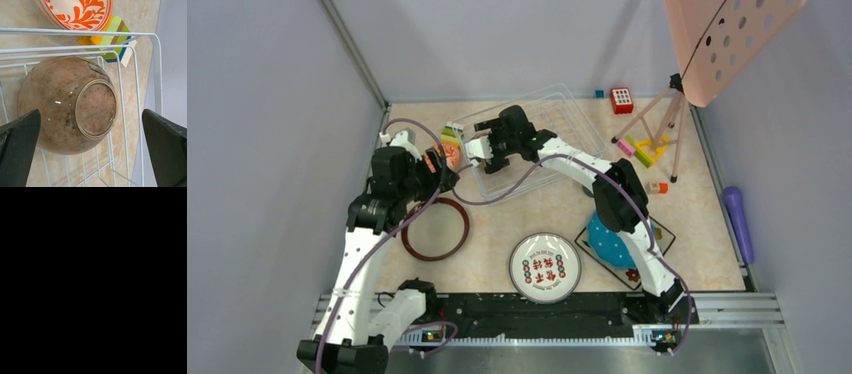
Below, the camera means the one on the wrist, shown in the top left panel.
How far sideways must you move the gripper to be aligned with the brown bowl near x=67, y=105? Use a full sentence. The side offset from the fingertips to the brown bowl near x=67, y=105 works out to 0.9 inches left.
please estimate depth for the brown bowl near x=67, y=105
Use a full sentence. The distance from the camera to the brown bowl near x=67, y=105 is 6.1 inches.
